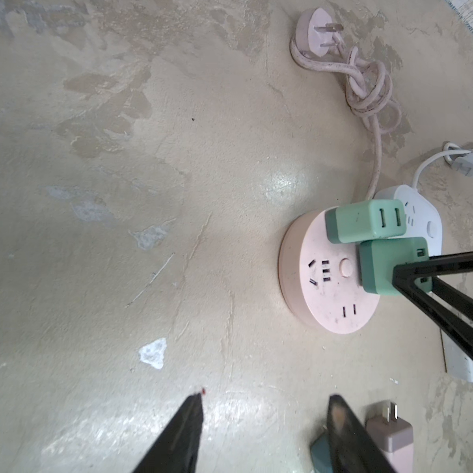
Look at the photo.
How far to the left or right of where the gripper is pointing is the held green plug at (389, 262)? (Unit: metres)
It's 0.097 m right.
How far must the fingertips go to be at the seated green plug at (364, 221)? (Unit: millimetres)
My estimate: 126 mm.
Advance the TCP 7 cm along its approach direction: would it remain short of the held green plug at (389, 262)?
yes
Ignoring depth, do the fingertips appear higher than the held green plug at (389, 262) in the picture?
No.
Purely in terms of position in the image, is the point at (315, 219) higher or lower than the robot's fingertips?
In the image, the point at (315, 219) appears higher than the robot's fingertips.
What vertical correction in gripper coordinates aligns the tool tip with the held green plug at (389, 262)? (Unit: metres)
The gripper should go 0.025 m down.
